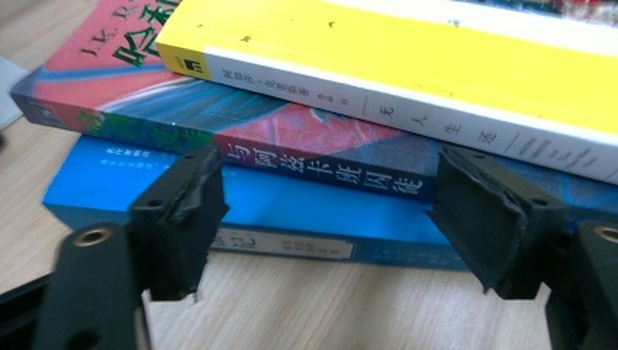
Guess how far the point at (22, 45) is from the lens.

221 mm

What's the spatial distance between the yellow book @ (437, 66) and the point at (161, 127)?

99 mm

How much more remote from the camera is the point at (216, 61) than the point at (454, 199)?

26 mm

Say whether the point at (534, 279) sits closer to the lens than the yellow book @ (437, 66) does. (yes/no)

yes

For this image, determine the depth of the point at (426, 314).

122 mm

Less than 50 mm between the lens and the point at (161, 127)? (yes/no)

no

Tell me how far into the scene the point at (309, 298) sits, measured from the camera.

126 mm

